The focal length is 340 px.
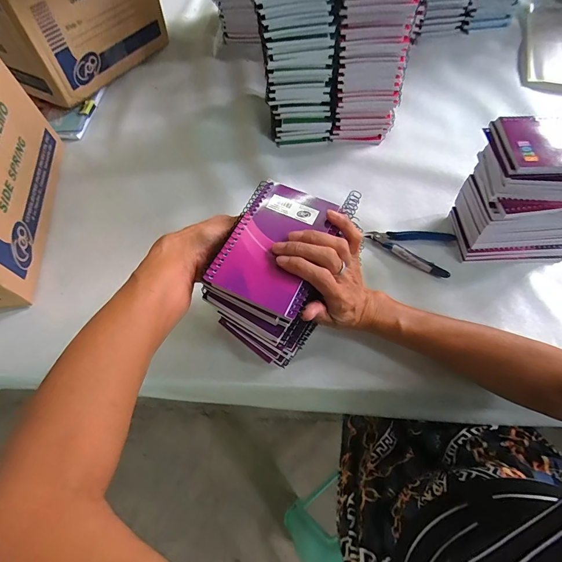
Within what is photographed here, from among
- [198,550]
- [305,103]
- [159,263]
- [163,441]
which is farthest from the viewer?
[163,441]

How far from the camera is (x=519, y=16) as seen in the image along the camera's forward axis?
0.720m

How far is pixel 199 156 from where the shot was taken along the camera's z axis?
0.555m

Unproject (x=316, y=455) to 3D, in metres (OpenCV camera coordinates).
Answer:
(0.114, 0.566, 1.117)

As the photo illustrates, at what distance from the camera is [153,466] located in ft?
3.649

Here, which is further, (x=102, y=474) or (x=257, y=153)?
(x=257, y=153)

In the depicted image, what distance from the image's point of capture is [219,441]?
114.0cm

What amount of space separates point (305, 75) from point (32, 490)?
52.7 cm

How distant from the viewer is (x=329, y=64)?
46.5 centimetres

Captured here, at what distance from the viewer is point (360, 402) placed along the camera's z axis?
1.382 feet

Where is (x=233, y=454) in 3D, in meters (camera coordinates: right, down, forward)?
(-0.154, 0.567, 1.127)

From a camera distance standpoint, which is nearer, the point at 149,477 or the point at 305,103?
the point at 305,103

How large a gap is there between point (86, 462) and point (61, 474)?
0.043 feet

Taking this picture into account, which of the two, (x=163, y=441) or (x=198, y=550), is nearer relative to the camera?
(x=198, y=550)

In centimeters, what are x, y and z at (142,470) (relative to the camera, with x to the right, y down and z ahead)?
(-44.5, 60.6, 110.5)

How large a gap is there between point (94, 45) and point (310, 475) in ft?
4.004

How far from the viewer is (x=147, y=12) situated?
0.660 metres

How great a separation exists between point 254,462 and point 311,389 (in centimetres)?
85.9

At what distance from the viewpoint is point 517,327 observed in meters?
0.424

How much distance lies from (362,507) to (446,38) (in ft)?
2.903

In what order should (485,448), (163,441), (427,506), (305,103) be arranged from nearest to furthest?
(427,506), (485,448), (305,103), (163,441)

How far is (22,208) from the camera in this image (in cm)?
46.7

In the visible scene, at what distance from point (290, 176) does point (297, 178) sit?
11 millimetres
